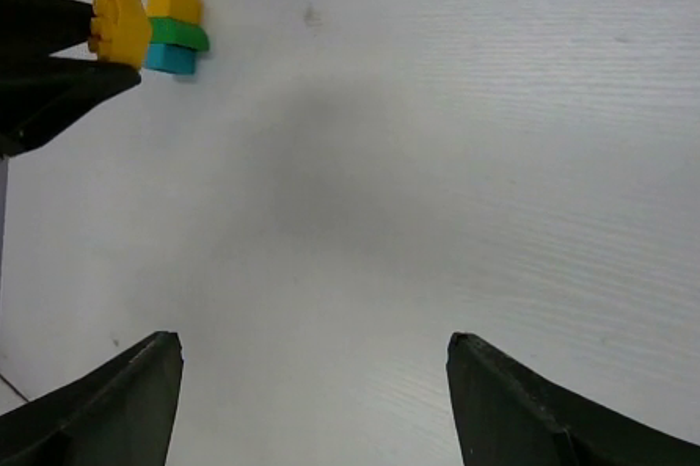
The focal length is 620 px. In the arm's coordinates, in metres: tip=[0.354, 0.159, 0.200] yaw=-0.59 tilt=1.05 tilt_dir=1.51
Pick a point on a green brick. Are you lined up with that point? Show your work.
Green brick: pixel (171, 32)
Going straight down, the gripper lands at: (591, 295)
Gap right in the picture ~ -0.294 m
Gap up in the picture ~ 0.189 m
Picture right, in the arm's axes = (cos(yaw), sin(yaw)) = (cos(-0.59), sin(-0.59)) = (0.831, -0.556)
Picture up, in the arm's axes = (-sin(yaw), cos(yaw)) = (0.556, 0.831)
Move = gap right * picture right + gap up * picture up = -0.294 * (0.831, -0.556) + 0.189 * (0.556, 0.831) = (-0.139, 0.321) m
Target = tip + move = (0.354, 0.159) + (-0.139, 0.321) = (0.215, 0.480) m
Length of the move = sqrt((-0.139)**2 + 0.321**2) = 0.350 m
Lined up (within 0.02 m)? 0.350 >= 0.02, so no
